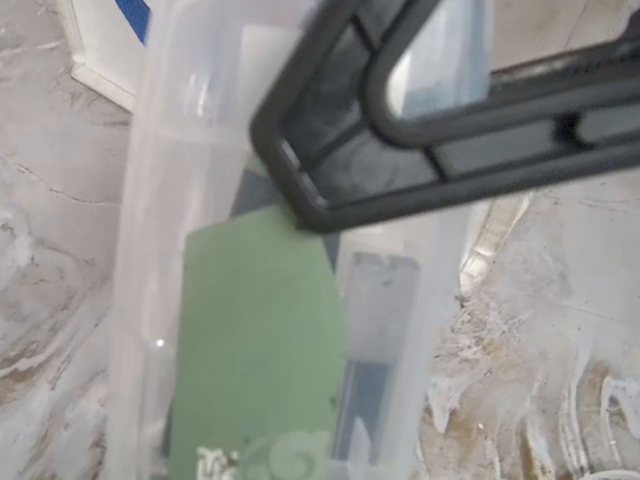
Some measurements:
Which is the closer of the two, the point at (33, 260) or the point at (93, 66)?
The point at (33, 260)
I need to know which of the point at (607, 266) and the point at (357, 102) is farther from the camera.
The point at (607, 266)
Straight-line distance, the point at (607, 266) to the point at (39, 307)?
Around 12.7 in
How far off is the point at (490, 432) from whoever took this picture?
Around 11.4 in
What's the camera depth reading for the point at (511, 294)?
Around 13.1 in
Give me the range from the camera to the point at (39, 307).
Around 12.3 in
